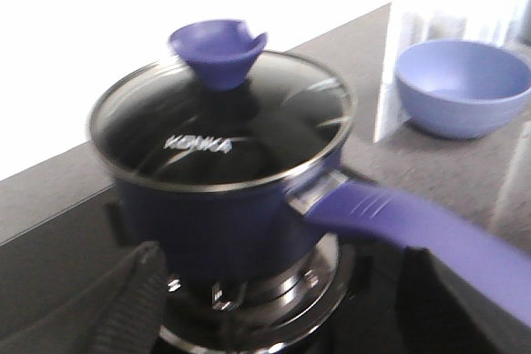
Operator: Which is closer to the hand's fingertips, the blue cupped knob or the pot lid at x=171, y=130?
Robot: The pot lid
